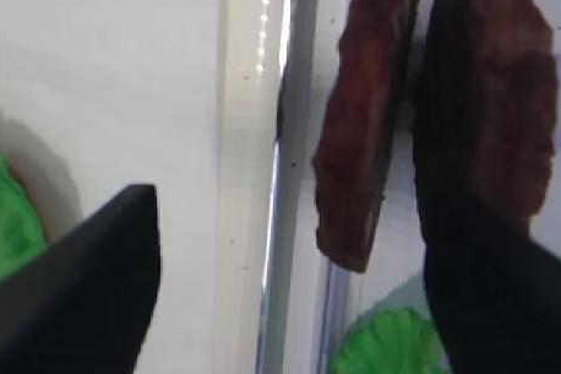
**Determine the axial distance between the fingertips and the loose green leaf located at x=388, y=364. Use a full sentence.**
The approach depth from the fingertips to the loose green leaf located at x=388, y=364 is about 60 mm.

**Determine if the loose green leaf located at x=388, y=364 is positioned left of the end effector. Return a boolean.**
false

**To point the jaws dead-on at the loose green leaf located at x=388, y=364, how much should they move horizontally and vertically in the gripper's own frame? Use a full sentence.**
The sideways and vertical offset from the gripper's axis to the loose green leaf located at x=388, y=364 is 35 mm to the right and 98 mm down.

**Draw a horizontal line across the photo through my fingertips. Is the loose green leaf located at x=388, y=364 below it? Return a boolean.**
True.

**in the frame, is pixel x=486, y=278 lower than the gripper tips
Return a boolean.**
True.

